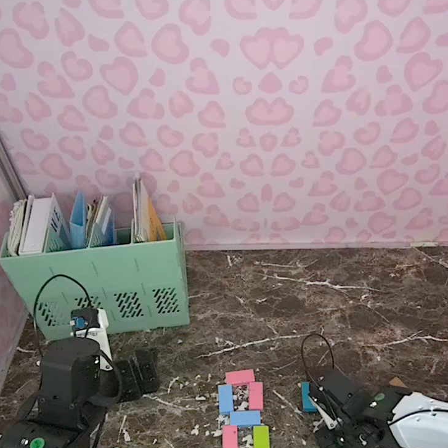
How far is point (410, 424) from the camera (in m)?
0.595
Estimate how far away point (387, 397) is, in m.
0.654
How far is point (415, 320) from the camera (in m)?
1.092
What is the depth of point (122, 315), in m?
1.025
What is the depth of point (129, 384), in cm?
66.3
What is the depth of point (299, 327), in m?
1.074
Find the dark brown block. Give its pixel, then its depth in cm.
(326, 373), 72.4 cm
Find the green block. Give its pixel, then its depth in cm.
(261, 435), 90.3 cm
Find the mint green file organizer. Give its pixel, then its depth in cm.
(141, 284), 95.4 cm
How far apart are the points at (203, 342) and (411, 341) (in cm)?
47.3
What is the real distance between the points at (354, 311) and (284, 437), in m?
0.360
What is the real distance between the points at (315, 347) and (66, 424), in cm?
62.2
